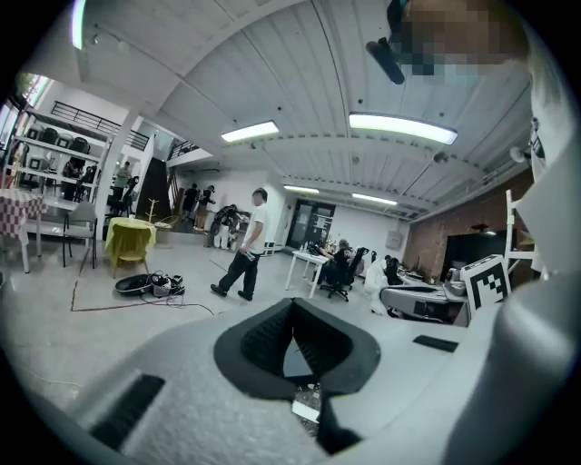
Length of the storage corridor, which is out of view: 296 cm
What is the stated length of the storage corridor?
296 cm
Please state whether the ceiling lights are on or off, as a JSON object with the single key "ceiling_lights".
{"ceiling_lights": "on"}
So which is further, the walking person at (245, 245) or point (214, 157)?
point (214, 157)
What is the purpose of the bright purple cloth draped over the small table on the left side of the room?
The cloth is yellow, not purple; it covers the table.
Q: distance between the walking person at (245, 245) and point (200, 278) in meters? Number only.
1.17
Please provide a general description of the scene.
The photo shows a spacious indoor workspace with a pale floor, a white ribbed ceiling and rectangular light panels. Several people are present, including one in a light top and dark trousers crossing the open floor, while tables, chairs and shelving stand around the room. Parts of a pale device with a dark central opening occupy the foreground.
